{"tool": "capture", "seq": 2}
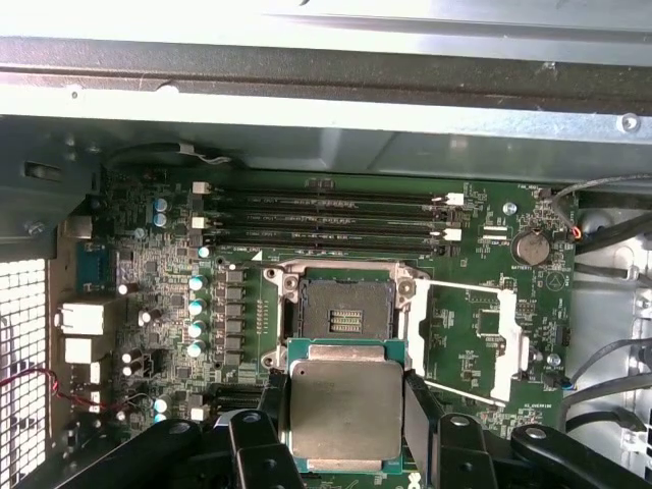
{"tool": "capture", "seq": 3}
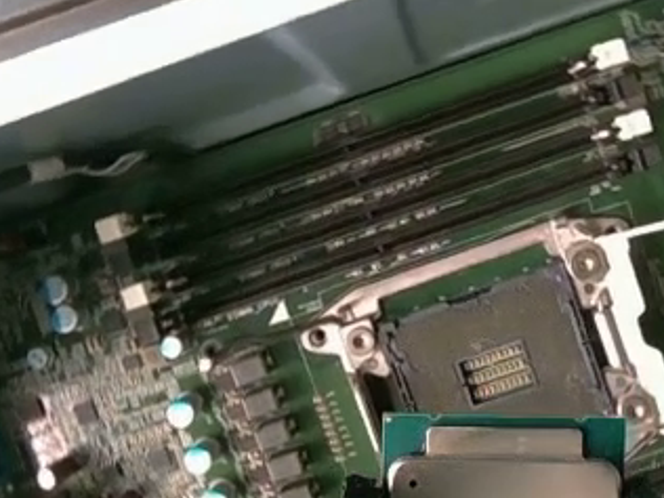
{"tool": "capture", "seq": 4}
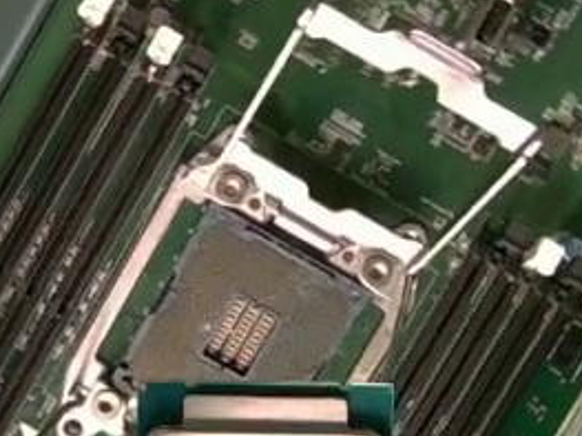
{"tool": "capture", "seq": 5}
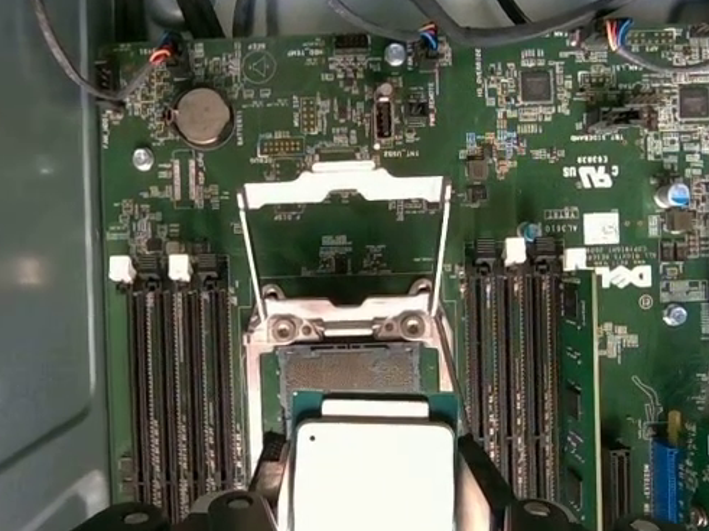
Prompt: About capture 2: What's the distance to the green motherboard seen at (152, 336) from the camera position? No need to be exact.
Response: Roughly 256 mm from the viewpoint.

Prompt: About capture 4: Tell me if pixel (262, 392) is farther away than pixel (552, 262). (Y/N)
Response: N.

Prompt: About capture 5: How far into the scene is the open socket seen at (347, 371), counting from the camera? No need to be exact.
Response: 210 mm, roughly.

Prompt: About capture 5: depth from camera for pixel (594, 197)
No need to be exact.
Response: Roughly 215 mm from the viewpoint.

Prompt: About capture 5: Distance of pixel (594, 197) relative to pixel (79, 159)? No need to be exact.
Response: Estimated: 188 mm.

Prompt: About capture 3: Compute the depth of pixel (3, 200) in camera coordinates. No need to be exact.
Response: 236 mm or so.

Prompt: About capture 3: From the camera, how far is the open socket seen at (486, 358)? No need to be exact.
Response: The depth is 248 mm.

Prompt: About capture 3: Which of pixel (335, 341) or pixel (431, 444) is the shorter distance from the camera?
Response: Pixel (431, 444), by the look of it.

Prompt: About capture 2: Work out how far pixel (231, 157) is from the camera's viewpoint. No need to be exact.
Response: Close to 238 mm.

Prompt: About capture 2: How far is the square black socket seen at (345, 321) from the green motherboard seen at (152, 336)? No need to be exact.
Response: 123 mm or so.

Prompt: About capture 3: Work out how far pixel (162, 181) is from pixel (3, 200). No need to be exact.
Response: Somewhere around 45 mm.

